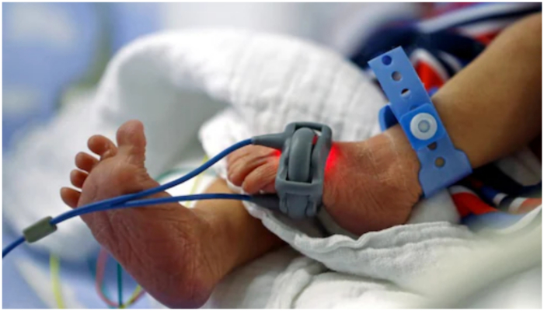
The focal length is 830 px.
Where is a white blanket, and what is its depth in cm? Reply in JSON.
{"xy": [252, 108], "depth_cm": 36.7}
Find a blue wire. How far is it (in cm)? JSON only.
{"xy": [155, 189], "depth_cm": 29.0}
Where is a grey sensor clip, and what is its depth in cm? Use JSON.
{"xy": [298, 169], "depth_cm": 28.6}
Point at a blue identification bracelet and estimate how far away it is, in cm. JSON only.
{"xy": [418, 122], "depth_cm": 30.9}
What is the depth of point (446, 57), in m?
0.39
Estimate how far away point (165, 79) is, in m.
0.40
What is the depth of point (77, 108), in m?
0.41
